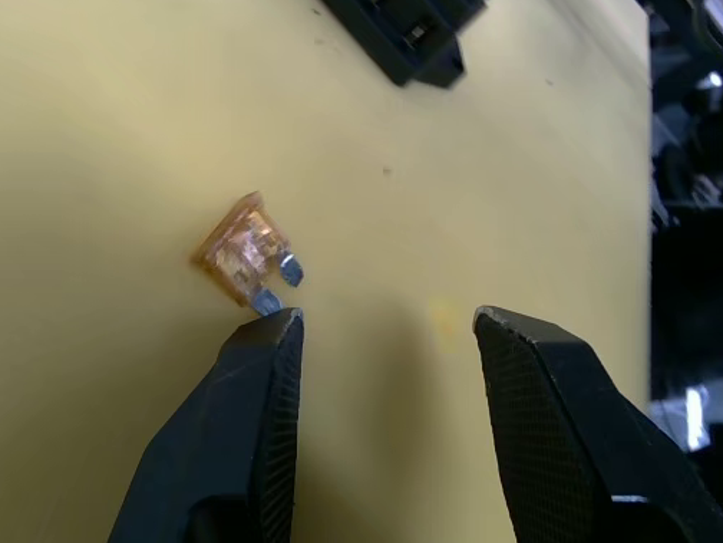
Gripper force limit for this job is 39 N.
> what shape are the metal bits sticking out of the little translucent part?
Short flat prongs
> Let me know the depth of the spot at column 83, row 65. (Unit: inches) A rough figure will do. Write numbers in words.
four inches
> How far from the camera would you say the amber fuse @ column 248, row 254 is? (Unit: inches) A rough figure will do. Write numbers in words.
four inches
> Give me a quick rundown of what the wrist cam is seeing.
A small translucent orange-brown blade fuse with two metal prongs is lying on a pale yellow surface, next to the tip of the left gripper finger. The two dark fingers are open with nothing between them. There's a black part at the top edge and a dark, blurry background on the right.
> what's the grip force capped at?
39 N
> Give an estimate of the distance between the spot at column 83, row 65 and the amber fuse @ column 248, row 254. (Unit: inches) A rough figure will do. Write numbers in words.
two inches
